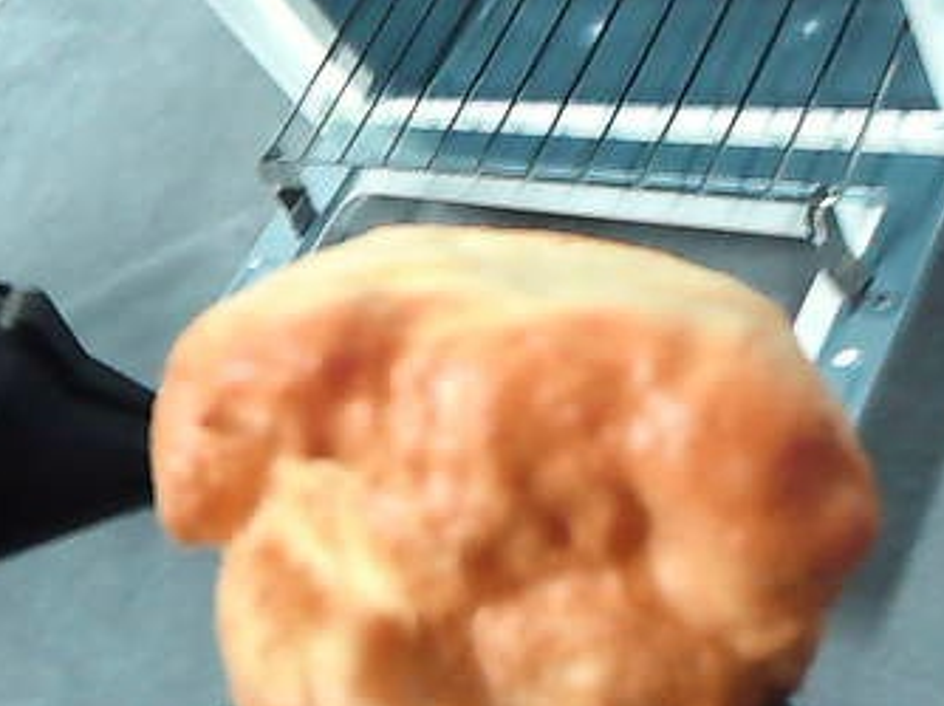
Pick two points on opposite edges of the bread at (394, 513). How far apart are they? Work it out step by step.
True size: about 4.9 cm
Opposite edges: (157, 418), (799, 677)
Size in pixels = sqrt((799 - 157)^2 + (677 - 418)^2) = 692 px
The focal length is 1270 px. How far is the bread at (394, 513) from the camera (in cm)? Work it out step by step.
Depth = focal length * true size / size in pixels = 1270 * 4.9 / 692 = 9.0 cm
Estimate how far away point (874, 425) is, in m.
0.407
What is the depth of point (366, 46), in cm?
53.8
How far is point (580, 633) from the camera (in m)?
0.083
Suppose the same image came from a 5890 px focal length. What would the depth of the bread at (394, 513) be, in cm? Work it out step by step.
Depth = focal length * true size / size in pixels = 5890 * 4.9 / 692 = 41.7 cm
